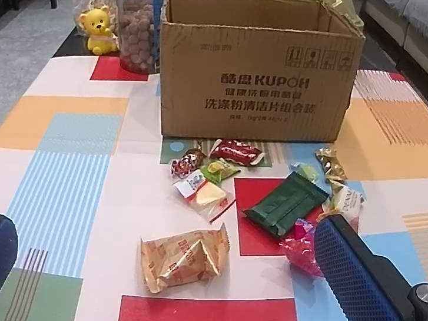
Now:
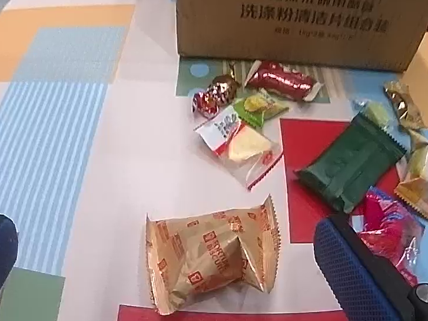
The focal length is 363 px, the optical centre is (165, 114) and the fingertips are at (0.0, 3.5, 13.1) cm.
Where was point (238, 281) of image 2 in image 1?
[202, 274]
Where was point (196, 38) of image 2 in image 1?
[174, 123]
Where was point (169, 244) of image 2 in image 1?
[156, 251]
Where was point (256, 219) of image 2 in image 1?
[213, 235]
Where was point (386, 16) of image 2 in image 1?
[312, 101]
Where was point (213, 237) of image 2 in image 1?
[185, 243]
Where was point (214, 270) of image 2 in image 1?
[185, 263]
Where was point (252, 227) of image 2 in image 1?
[211, 239]
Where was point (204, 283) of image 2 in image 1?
[179, 271]
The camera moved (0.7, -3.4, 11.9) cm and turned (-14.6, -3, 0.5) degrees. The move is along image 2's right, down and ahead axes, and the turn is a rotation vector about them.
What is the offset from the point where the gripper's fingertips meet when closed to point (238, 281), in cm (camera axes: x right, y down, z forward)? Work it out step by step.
Same point in image 1: (202, 274)
Lens distortion: large, but it has little effect on this depth
Corrected for the turn = (202, 274) rotated by (14.6, 3, -0.5) degrees = (219, 173)
Parallax in y = 173 - 281 = -108 px
Pixels from centre = 173 - 114 = 59 px
Depth = (focal length × move down - pixels from centre × move ahead) / parallax = (363 × (-3.4) - 59 × 11.9) / (-108) = (-1234.2 - 702.1) / (-108) = -1936.3 / (-108) = 17.9 cm
Right of the camera ≈ 3.9 cm
Down from the camera ≈ 9.1 cm
Offset = (right, down, depth) - fingertips = (3.9, 9.1, 17.9) - (0.0, 3.5, 13.1) = (3.9, 5.6, 4.8) cm
Between the fingers? no
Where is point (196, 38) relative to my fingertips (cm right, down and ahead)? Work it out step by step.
Same point in image 1: (174, 123)
Lens distortion: small
Corrected for the turn = (174, 123) rotated by (14.6, 3, -0.5) degrees = (193, 29)
Parallax in y = 29 - 38 = -9 px, too small to triangulate
Depth ≈ 30.3 cm
Right of the camera = (x - centre x) × depth / focal length = (196 - 165) × 30.3 / 363 = 2.6 cm
Down from the camera = (y - centre y) × depth / focal length = (38 - 114) × 30.3 / 363 = -6.3 cm
Offset = (right, down, depth) - fingertips = (2.6, -6.3, 30.3) - (0.0, 3.5, 13.1) = (2.6, -9.8, 17.2) cm
Between the fingers? no
